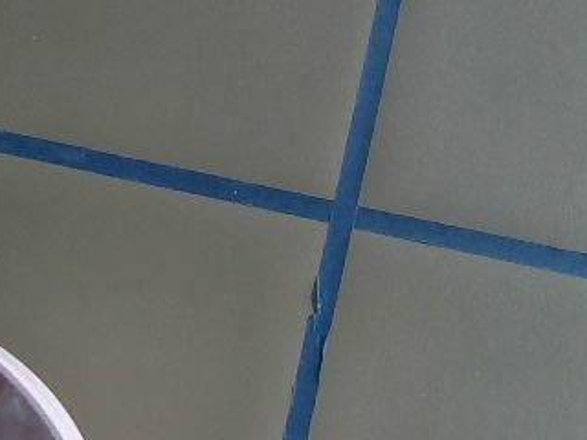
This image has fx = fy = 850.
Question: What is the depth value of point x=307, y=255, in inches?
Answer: about 14.5 in

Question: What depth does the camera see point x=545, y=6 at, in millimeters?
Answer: about 371 mm

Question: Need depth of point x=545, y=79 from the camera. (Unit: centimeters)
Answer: about 37.0 cm

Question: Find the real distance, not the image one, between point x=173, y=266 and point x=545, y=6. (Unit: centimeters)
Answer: about 19.6 cm

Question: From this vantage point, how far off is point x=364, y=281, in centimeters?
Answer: about 36.7 cm

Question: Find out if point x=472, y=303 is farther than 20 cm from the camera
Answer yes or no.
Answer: yes

